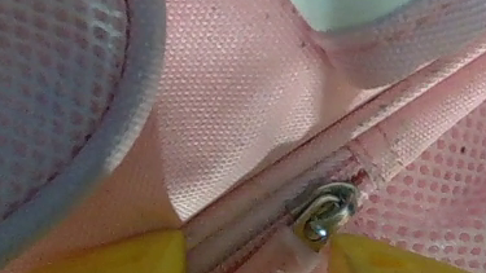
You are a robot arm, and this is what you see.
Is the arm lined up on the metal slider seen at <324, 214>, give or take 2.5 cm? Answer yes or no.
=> Yes
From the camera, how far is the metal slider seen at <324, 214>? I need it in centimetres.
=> 9.3 cm
